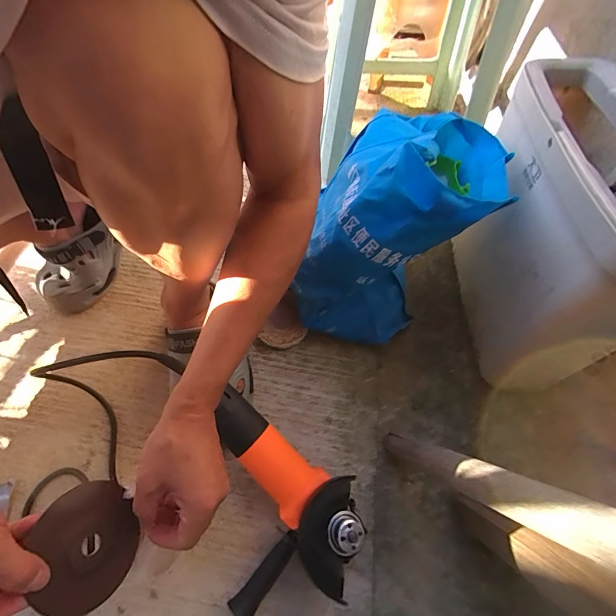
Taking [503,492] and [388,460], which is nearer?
[503,492]

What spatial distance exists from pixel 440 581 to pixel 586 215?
0.416m

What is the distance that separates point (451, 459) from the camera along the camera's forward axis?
364 mm

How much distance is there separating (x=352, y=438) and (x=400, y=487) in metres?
0.082

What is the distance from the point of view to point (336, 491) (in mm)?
398

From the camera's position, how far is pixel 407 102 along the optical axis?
2.890ft

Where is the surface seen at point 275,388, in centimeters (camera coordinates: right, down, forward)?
(-4.9, 11.8, 52.6)

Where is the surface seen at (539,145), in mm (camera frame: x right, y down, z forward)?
(249, -177, 390)

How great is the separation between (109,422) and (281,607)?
1.027 feet

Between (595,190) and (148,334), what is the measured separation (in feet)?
1.916

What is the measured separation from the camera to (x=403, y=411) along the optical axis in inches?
20.41

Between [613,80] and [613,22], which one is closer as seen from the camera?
[613,80]

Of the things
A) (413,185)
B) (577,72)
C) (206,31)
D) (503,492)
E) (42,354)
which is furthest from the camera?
(42,354)

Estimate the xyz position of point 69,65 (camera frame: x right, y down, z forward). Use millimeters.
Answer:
(-100, -102, 142)

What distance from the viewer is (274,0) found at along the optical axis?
165 mm

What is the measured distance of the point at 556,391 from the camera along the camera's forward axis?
1.766 ft

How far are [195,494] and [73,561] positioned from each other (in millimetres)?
111

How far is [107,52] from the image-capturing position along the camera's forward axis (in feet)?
0.460

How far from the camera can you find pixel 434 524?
0.447 m

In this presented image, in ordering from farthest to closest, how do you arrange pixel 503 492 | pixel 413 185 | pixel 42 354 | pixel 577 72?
pixel 42 354
pixel 577 72
pixel 413 185
pixel 503 492

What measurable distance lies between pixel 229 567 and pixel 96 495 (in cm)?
18.9

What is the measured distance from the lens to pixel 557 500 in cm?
25.1

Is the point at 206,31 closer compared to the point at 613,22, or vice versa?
the point at 206,31
